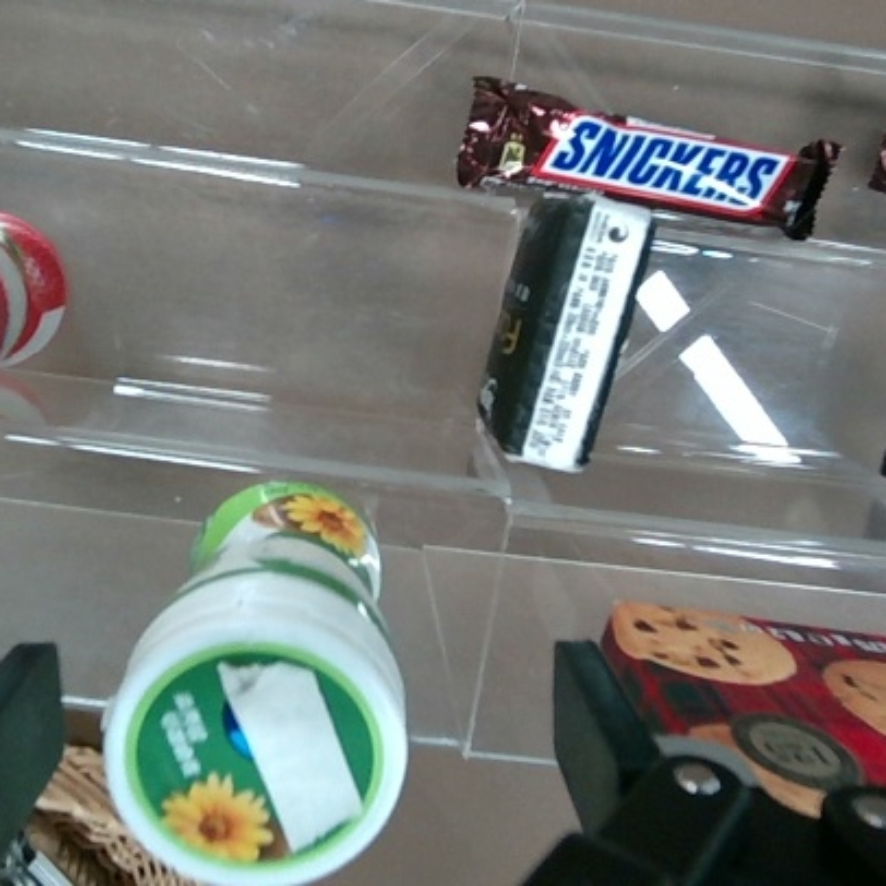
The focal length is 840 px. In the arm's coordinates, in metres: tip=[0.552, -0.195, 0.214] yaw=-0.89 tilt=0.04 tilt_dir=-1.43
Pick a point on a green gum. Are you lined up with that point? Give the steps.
Green gum: pixel (260, 729)
Going straight down, the gripper lands at: (310, 652)
Gap right in the image ≈ -0.009 m
Gap up in the image ≈ -0.009 m
Image right, in the arm's axes = (cos(yaw), sin(yaw)) = (cos(-0.89), sin(-0.89)) = (0.629, -0.777)
Image up, in the arm's axes = (-sin(yaw), cos(yaw)) = (0.777, 0.629)
Move = gap right · image right + gap up · image up = -0.009 · (0.629, -0.777) + (-0.009) · (0.777, 0.629) = (-0.013, 0.001) m
New position = tip + move = (0.552, -0.195) + (-0.013, 0.001) = (0.539, -0.194) m
Length of the move = √((-0.013)² + 0.001²) = 0.013 m
Lined up (within 0.02 m)? 0.013 < 0.02, so yes
